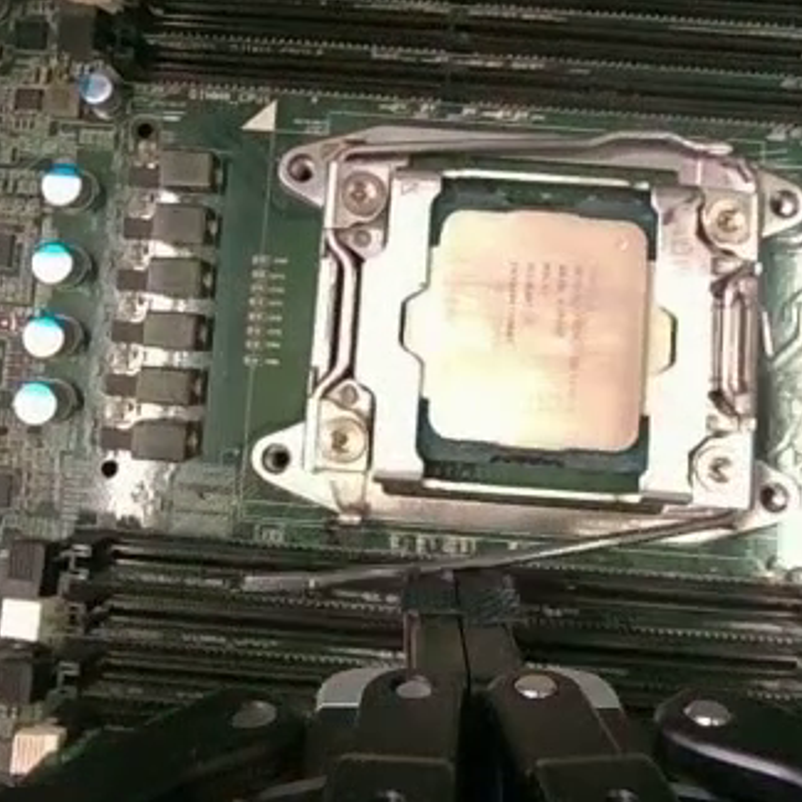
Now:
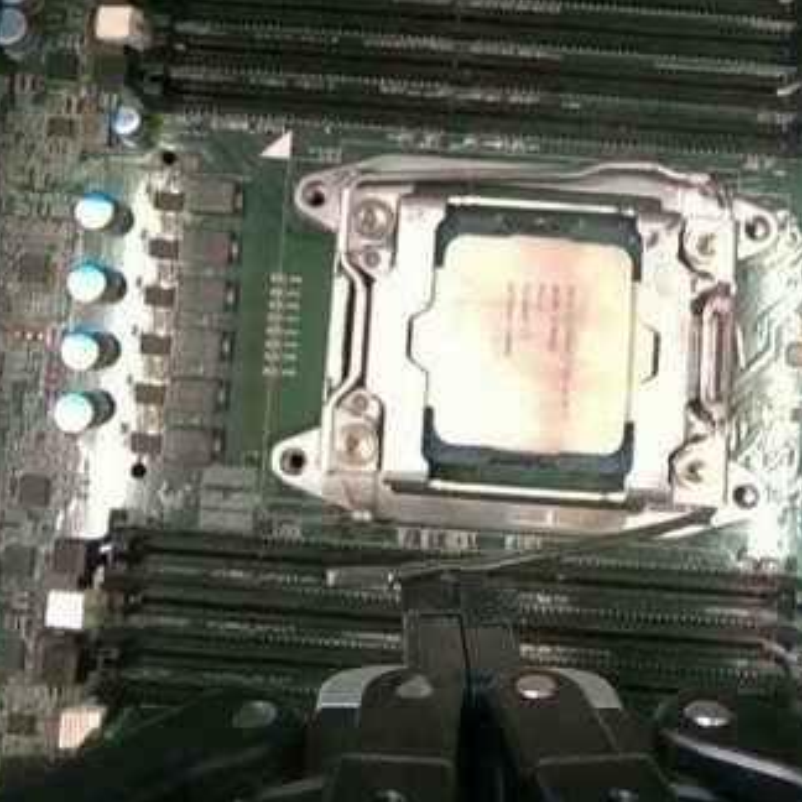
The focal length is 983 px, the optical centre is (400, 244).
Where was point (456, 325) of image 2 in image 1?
[453, 309]
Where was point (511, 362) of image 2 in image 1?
[513, 349]
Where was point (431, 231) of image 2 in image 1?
[426, 207]
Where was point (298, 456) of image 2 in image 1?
[281, 453]
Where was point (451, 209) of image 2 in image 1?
[448, 182]
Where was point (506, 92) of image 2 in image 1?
[507, 58]
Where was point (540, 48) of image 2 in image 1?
[544, 10]
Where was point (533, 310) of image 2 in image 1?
[537, 293]
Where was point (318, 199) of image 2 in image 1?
[304, 173]
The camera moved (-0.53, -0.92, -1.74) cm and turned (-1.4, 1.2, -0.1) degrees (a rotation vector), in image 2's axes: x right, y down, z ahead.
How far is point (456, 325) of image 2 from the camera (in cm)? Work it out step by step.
In image 1: (453, 309)
Lens distortion: small
With the camera's turn undone = (453, 309) rotated by (1.4, -1.2, 0.1) degrees = (432, 285)
Parallax in y = 285 - 325 = -40 px
Pixels from centre = 285 - 244 = 41 px
Depth = (focal length * move down - pixels from centre * move ahead) / parallax = (983 * (-0.92) - 41 * (-1.74)) / (-40) = (-904.36 - (-71.34)) / (-40) = -833.02 / (-40) = 20.8 cm
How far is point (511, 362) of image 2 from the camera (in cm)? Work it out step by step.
In image 1: (513, 349)
Lens distortion: small
With the camera's turn undone = (513, 349) rotated by (1.4, -1.2, 0.1) degrees = (492, 325)
Parallax in y = 325 - 362 = -37 px
Pixels from centre = 325 - 244 = 81 px
Depth = (focal length * move down - pixels from centre * move ahead) / parallax = (983 * (-0.92) - 81 * (-1.74)) / (-37) = (-904.36 - (-140.94)) / (-37) = -763.42 / (-37) = 20.6 cm
